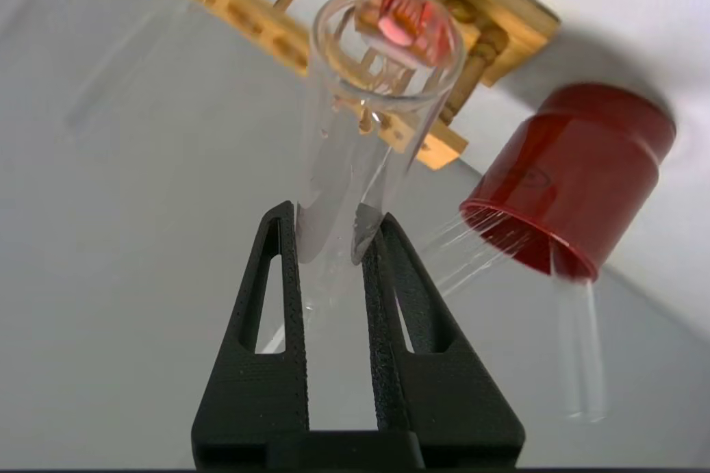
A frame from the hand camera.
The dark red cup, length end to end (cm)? 11.4 cm
